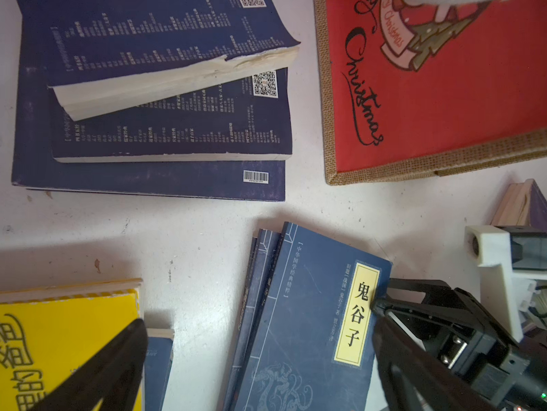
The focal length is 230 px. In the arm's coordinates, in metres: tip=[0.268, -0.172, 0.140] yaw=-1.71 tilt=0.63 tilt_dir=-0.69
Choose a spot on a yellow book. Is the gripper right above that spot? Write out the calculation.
Yellow book: at (4, 351)
Going straight down, the gripper lands at: (209, 267)
Offset right in the image ≈ -0.126 m
Offset up in the image ≈ -0.030 m
Image right, in the arm's axes = (cos(yaw), sin(yaw)) = (cos(-1.71), sin(-1.71)) = (-0.139, -0.990)
Image up, in the arm's axes = (-sin(yaw), cos(yaw)) = (0.990, -0.139)
Move = offset right × image right + offset up × image up = -0.126 × (-0.139, -0.990) + (-0.030) × (0.990, -0.139) = (-0.012, 0.129) m
Goal = tip + move = (0.268, -0.172) + (-0.012, 0.129) = (0.256, -0.043) m
Length of the move = √((-0.012)² + 0.129²) = 0.130 m
Lined up (within 0.02 m)? 0.130 ≥ 0.02, so no
